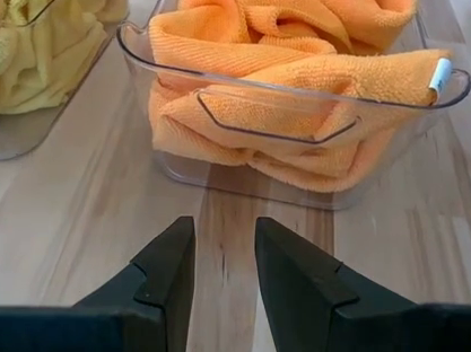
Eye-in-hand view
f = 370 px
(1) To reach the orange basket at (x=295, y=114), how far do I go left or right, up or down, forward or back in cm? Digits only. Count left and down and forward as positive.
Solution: [-3.2, -2.5, 5.9]
